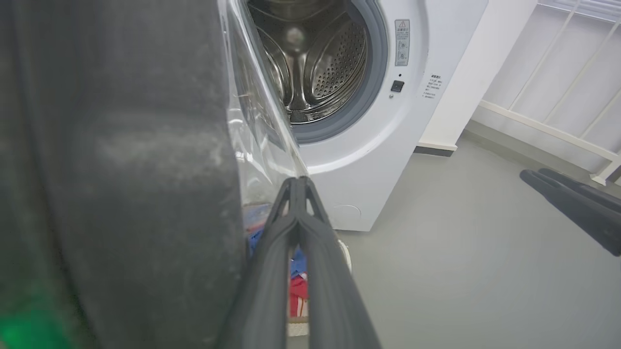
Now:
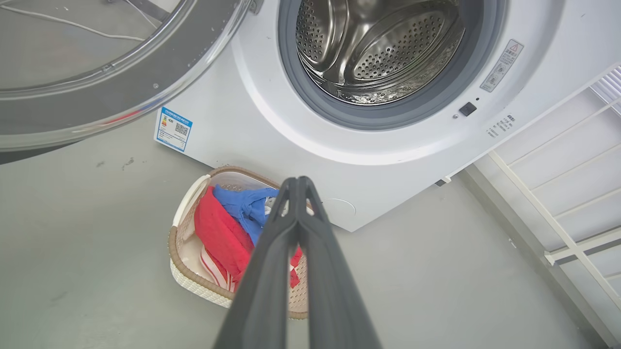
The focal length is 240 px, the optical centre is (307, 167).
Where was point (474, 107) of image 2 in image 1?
[402, 82]
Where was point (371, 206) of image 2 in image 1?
[370, 200]
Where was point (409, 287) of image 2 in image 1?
[448, 263]
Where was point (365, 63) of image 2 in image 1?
[319, 83]
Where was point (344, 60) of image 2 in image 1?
[302, 88]
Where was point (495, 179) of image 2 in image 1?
[505, 127]
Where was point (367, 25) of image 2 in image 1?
[304, 54]
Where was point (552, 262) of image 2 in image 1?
[603, 183]
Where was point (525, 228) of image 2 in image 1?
[558, 160]
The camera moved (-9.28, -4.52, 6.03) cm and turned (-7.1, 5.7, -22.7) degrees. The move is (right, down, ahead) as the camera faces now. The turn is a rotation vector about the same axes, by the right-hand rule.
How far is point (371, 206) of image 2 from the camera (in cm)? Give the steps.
In image 1: (370, 200)
Lens distortion: small
Without the rotation = (370, 200) rotated by (7.1, -5.7, 22.7) degrees = (334, 187)
Parallax in x = 334 − 371 = -37 px
Pixels from centre = 334 − 307 = 27 px
Depth = (focal length × move right − pixels from centre × move ahead) ÷ parallax = (240 × (-9.28) − 27 × 6.03) ÷ (-37) = (-2227.2 − 162.81) ÷ (-37) = -2390.01 ÷ (-37) = 64.6 cm
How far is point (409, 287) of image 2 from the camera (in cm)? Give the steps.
In image 1: (448, 263)
Lens distortion: small
Without the rotation = (448, 263) rotated by (7.1, -5.7, 22.7) degrees = (375, 265)
Parallax in x = 375 − 409 = -34 px
Pixels from centre = 375 − 307 = 68 px
Depth = (focal length × move right − pixels from centre × move ahead) ÷ parallax = (240 × (-9.28) − 68 × 6.03) ÷ (-34) = (-2227.2 − 410.04) ÷ (-34) = -2637.24 ÷ (-34) = 77.6 cm
